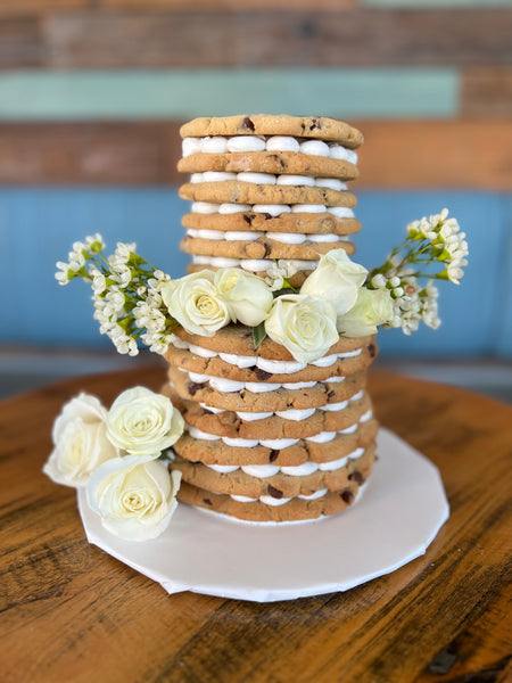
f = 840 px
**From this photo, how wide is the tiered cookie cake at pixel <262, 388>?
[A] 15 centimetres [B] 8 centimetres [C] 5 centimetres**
[A]

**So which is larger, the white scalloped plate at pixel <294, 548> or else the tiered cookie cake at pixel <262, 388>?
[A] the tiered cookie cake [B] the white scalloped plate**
[A]

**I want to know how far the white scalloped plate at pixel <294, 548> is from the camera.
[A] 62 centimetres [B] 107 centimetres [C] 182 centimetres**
[A]

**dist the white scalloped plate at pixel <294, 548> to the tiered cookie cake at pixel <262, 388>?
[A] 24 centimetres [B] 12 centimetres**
[B]

